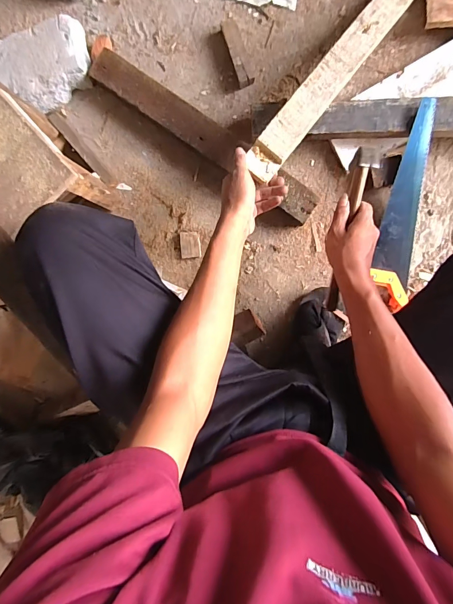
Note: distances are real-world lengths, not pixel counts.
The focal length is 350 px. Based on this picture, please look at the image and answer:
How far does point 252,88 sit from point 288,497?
703mm

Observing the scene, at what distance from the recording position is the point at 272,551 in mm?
241

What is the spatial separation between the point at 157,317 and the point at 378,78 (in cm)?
62.6

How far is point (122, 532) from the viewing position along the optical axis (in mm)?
238

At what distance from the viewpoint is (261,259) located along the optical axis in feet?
2.351

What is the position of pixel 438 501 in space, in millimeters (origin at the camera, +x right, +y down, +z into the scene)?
(195, 184, 320)

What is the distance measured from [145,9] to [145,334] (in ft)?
2.153

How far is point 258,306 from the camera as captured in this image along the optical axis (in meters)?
0.728

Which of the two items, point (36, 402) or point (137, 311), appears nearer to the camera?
point (137, 311)

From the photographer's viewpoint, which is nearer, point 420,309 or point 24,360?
point 420,309

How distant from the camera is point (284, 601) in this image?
207 millimetres

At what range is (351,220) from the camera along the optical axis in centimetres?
52.9

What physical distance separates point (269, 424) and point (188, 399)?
0.430 ft

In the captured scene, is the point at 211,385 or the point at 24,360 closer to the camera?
the point at 211,385

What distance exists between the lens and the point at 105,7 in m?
0.679

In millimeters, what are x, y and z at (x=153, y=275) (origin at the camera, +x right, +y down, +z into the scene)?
(-102, -37, 483)

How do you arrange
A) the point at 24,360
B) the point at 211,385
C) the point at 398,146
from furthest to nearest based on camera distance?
1. the point at 24,360
2. the point at 398,146
3. the point at 211,385

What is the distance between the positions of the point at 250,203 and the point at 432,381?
12.93 inches

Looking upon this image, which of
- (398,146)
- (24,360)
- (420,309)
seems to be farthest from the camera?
(24,360)

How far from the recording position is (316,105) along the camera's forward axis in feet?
1.807

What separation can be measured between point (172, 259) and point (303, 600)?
604mm

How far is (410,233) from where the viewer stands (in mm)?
682

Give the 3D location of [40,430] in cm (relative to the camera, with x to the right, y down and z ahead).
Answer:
(-35.8, 24.7, 66.9)
